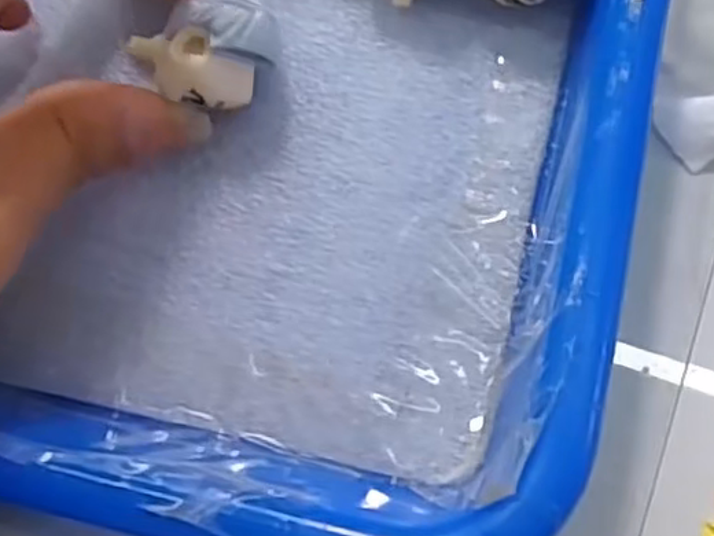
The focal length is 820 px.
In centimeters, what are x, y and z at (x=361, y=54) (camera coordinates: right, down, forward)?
(0.1, -4.9, 18.7)

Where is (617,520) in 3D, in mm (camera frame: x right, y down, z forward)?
(50, 48, 153)

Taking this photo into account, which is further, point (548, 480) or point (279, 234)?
point (279, 234)

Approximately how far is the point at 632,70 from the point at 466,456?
0.078 m

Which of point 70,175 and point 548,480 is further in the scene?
point 70,175

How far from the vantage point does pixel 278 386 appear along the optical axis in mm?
166

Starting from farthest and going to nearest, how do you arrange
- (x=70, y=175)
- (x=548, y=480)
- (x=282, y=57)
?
(x=282, y=57), (x=70, y=175), (x=548, y=480)

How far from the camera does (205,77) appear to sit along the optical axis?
6.78 inches

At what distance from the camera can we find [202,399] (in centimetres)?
16.8

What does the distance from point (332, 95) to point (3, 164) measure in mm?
66

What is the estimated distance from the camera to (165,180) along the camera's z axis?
0.597 ft

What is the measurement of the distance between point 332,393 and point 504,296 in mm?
38

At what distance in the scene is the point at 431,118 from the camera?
0.177 m

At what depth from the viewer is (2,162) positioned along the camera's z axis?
0.154 meters

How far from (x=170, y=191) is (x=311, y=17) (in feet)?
0.169

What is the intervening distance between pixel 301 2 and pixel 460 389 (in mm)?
99

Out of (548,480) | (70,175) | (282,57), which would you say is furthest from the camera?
(282,57)

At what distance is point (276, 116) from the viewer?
18.5cm

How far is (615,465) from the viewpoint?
0.509 feet

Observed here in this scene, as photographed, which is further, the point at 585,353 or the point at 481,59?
the point at 481,59

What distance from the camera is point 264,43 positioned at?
6.81 inches

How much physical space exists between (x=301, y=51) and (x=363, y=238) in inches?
1.91

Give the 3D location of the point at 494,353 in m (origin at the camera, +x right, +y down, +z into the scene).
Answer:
(0.027, 0.017, 0.158)
